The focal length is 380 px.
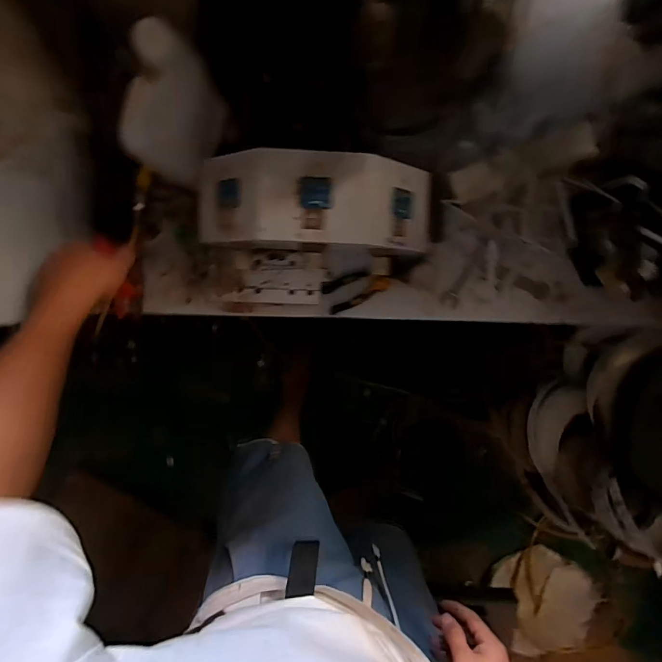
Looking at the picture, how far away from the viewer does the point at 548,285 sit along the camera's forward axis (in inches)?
27.28

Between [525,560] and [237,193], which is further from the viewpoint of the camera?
[525,560]

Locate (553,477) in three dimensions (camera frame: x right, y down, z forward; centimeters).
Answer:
(53.0, 35.0, 90.9)

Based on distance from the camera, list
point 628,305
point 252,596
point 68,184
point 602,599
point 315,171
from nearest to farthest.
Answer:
point 252,596 → point 315,171 → point 68,184 → point 628,305 → point 602,599

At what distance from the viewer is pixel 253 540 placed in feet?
1.719

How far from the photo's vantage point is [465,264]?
677 mm

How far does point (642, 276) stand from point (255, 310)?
0.657m

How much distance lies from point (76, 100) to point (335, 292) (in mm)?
500

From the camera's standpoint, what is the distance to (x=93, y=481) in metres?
1.183

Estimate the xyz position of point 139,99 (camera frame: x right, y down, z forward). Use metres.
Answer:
(-0.228, -0.274, 0.453)

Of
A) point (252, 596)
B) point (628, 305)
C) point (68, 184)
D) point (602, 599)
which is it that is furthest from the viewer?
point (602, 599)

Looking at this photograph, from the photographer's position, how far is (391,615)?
53.6 centimetres

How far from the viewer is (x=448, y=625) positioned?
1.693 ft

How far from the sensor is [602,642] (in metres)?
1.378

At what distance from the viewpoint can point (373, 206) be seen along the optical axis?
0.541m

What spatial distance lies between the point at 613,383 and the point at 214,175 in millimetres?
950

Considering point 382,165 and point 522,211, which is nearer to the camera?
point 382,165

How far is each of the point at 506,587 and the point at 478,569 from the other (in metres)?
0.123

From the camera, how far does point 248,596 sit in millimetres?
422

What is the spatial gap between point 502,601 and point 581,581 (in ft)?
0.936

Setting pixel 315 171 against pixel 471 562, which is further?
pixel 471 562

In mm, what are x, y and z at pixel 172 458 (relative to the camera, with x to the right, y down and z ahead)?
(-535, 429, 1284)

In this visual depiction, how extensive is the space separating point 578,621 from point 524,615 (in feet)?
0.630
